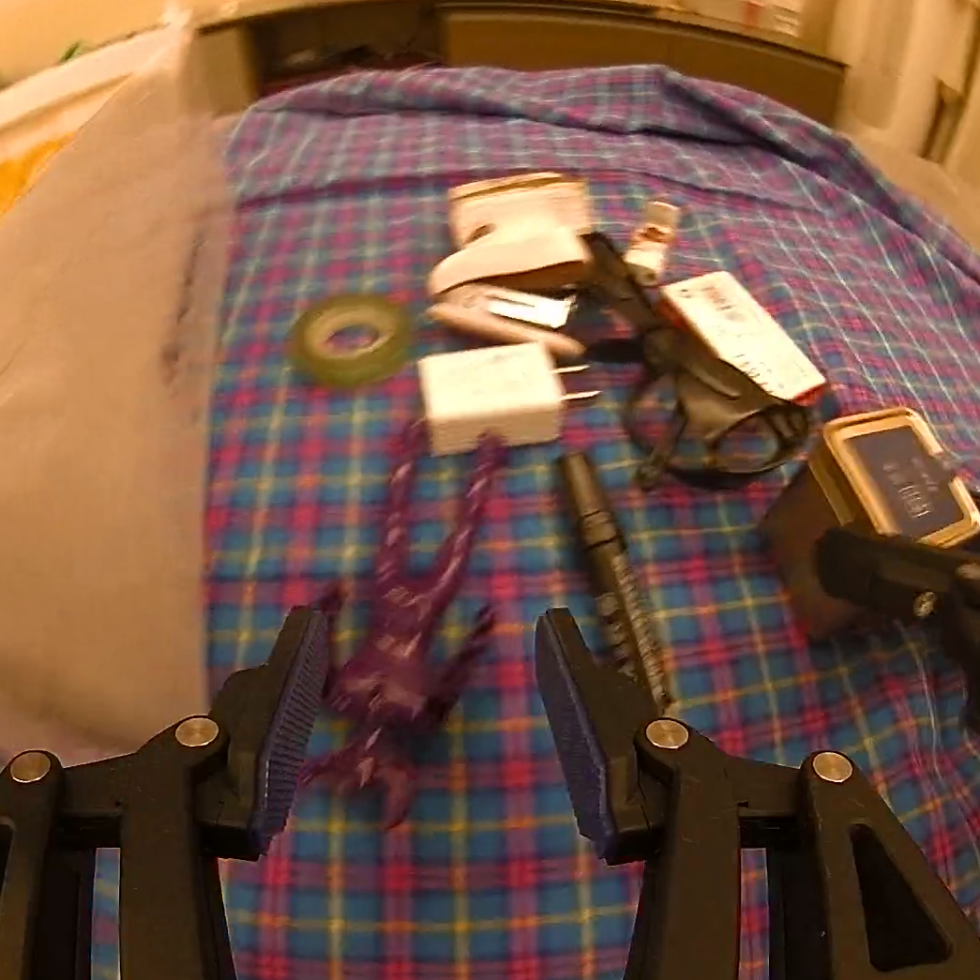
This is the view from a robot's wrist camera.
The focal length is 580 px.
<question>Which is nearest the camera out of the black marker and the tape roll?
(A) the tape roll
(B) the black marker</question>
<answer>(B) the black marker</answer>
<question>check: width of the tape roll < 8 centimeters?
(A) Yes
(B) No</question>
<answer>(A) Yes</answer>
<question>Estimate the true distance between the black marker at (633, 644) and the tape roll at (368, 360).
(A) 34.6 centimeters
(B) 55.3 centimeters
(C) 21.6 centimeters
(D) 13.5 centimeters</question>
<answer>(D) 13.5 centimeters</answer>
